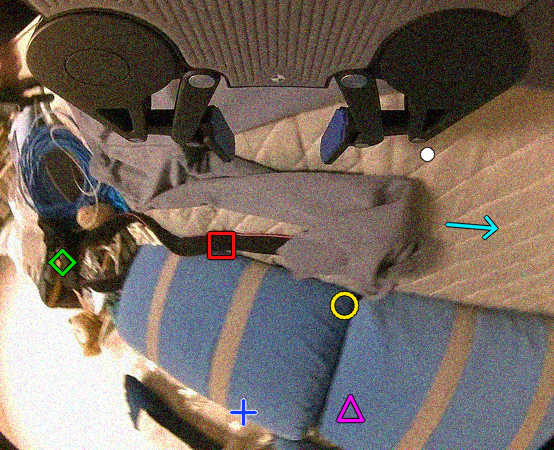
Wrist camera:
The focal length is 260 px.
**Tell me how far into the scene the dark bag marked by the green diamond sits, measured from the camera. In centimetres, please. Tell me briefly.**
Looks like 59.4 centimeters.

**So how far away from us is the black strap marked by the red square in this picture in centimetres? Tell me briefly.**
About 49.3 centimeters.

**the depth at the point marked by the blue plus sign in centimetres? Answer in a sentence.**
That's 39.1 centimeters.

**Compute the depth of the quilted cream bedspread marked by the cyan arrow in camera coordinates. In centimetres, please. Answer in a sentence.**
It's roughly 20.4 centimeters from the lens.

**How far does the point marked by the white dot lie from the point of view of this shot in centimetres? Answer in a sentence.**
That's 18.9 centimeters.

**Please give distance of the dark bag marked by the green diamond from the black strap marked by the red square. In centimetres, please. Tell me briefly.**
Roughly 59.7 centimeters.

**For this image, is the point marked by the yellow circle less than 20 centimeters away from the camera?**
no

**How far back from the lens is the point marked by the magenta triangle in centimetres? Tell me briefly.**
Depth: 32.8 centimeters.

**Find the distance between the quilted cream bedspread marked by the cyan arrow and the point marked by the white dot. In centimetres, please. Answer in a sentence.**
They're about 12.5 centimeters apart.

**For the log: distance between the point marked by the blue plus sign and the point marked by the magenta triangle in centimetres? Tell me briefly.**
approx 21.0 centimeters

